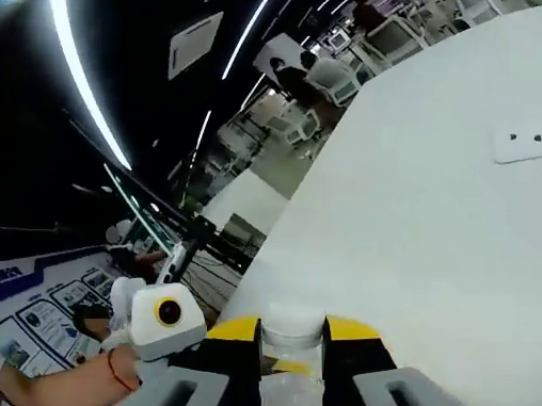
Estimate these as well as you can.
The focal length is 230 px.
- Distance (the point at (295, 55), the point at (276, 166)) (feet): 9.2
- range to the point at (276, 166) (feet): 14.9
- spatial distance the point at (150, 294) to the point at (184, 35) (feet): 10.3
- closer to viewer the point at (150, 294) vs the point at (172, 72): point at (150, 294)
- depth of the point at (415, 83) (feet): 1.3
